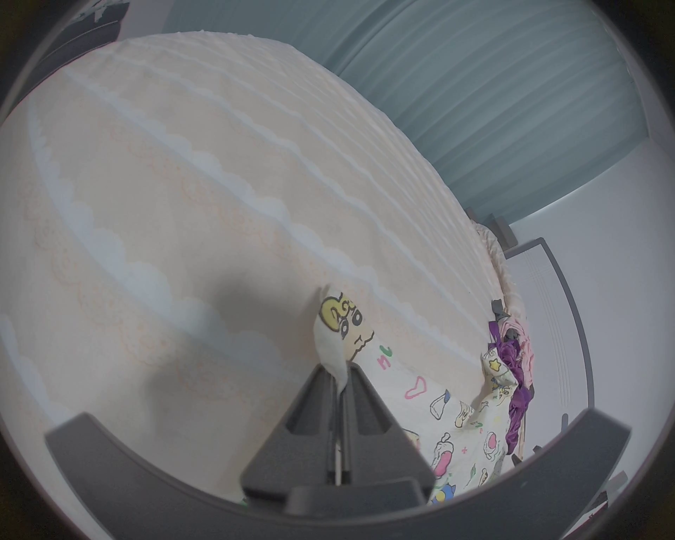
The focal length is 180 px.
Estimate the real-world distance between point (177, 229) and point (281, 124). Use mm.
156 mm
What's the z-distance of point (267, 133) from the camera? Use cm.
13.6 cm
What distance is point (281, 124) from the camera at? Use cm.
15.3 cm
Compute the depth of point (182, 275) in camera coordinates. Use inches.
2.6 in
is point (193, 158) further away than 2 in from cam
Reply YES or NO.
YES
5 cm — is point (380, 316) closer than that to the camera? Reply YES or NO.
NO
